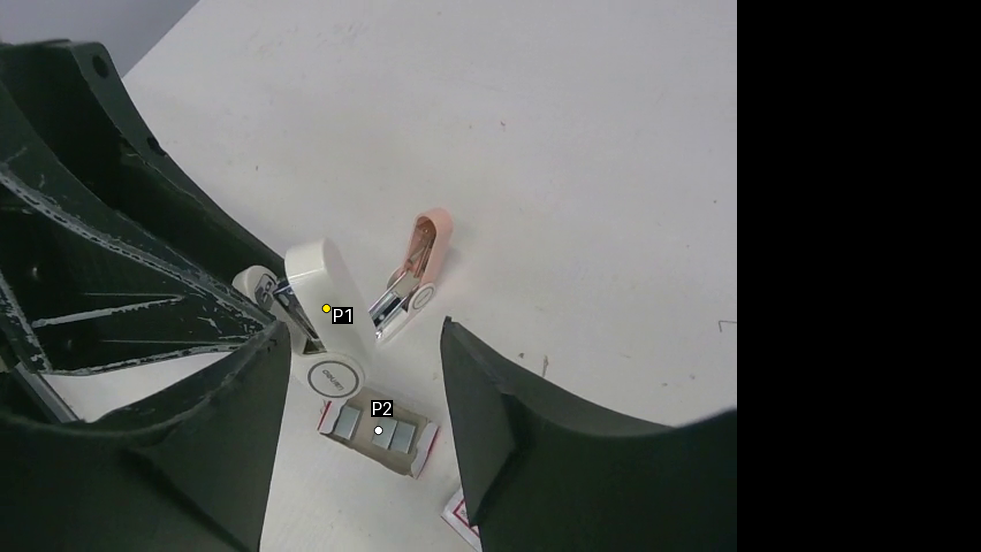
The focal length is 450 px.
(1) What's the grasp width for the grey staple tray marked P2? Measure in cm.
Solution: approx. 4.0 centimetres
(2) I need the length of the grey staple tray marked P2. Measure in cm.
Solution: approx. 7.3 centimetres
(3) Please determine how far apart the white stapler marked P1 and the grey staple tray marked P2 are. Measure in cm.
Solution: approx. 16.5 centimetres
